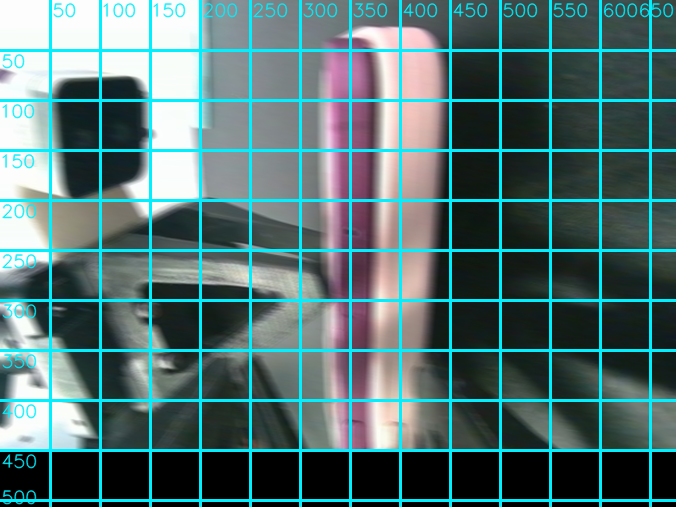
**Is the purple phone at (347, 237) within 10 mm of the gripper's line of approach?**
No

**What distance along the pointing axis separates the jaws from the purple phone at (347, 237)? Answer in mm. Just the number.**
9

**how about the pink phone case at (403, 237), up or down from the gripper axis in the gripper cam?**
up

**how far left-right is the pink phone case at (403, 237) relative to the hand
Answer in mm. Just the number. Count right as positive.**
14

